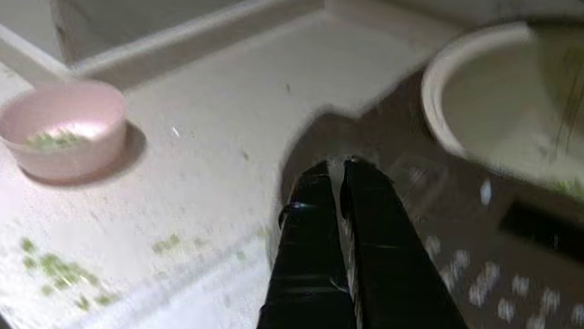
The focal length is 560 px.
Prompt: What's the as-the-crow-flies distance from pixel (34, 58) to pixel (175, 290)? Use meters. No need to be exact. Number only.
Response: 0.37

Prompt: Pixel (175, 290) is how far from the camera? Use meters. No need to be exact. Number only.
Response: 0.41

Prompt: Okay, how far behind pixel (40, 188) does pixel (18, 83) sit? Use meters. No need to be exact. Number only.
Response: 0.15

